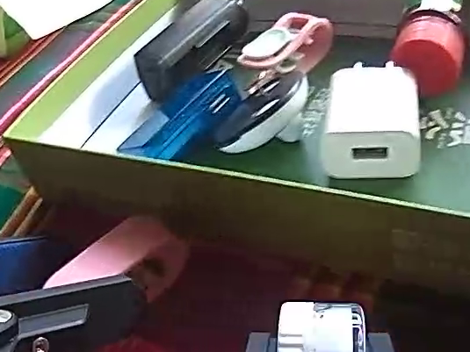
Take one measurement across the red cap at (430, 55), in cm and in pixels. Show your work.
True span ≈ 2.7 cm
Opposite edges: (393, 48), (462, 61)
Span in the image = √((462 - 393)² + (61 - 48)²) = 70 px
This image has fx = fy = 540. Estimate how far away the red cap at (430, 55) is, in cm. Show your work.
Depth = focal length · true span / span in the image = 540 · 2.7 / 70 = 20.8 cm
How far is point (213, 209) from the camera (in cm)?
16.3
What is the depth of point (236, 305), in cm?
16.3
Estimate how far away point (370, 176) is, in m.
0.186
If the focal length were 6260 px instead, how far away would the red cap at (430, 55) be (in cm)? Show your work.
Depth = focal length · true span / span in the image = 6260 · 2.7 / 70 = 241.5 cm
